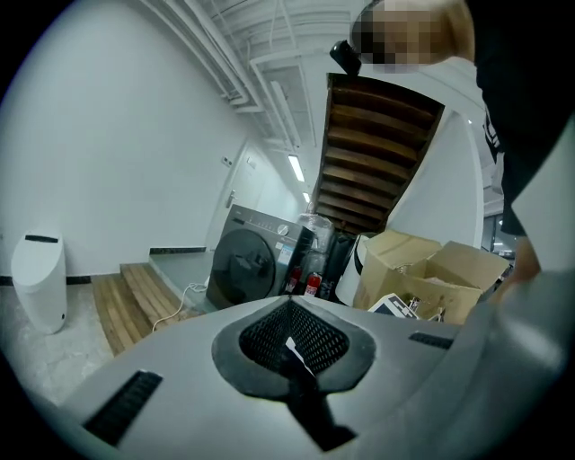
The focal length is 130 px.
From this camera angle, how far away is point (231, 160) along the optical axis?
76.08 inches

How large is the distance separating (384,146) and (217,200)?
241.9 centimetres

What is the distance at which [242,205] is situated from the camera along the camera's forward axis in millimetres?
2561

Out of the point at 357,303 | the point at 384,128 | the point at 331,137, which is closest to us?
the point at 357,303

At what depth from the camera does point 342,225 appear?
234.1 cm

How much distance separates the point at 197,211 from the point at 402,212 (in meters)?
2.99

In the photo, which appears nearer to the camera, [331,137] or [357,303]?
[357,303]

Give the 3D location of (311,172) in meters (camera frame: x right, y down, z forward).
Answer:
(0.575, -1.442, 3.225)

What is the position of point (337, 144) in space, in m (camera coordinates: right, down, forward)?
(0.646, -1.127, 1.561)

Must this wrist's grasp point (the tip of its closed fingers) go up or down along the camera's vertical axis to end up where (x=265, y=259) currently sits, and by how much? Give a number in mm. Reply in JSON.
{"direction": "down", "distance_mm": 119}

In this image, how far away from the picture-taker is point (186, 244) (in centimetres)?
163.9

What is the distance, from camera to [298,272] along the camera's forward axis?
1.15 metres

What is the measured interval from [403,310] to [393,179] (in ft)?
6.75

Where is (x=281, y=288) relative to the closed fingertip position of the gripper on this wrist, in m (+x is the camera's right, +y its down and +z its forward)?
(-0.048, 0.304, 0.663)

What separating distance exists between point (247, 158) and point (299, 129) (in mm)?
1043

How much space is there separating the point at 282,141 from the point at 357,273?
243.0cm

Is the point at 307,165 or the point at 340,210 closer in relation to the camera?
the point at 340,210

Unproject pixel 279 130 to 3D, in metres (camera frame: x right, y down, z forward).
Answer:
(-0.141, -1.646, 1.964)

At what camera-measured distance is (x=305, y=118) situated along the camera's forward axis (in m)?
1.69

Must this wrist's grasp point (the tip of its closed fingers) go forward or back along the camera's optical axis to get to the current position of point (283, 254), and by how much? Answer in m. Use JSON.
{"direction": "forward", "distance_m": 0.666}

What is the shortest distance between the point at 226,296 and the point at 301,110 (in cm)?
236.1

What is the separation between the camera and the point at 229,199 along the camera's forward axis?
2.20 meters

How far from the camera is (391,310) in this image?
137mm

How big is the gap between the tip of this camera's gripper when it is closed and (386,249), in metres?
0.77

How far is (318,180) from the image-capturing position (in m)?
2.03

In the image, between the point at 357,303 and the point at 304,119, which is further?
the point at 304,119

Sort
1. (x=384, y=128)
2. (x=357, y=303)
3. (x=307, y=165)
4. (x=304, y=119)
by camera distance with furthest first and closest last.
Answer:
(x=307, y=165)
(x=304, y=119)
(x=384, y=128)
(x=357, y=303)
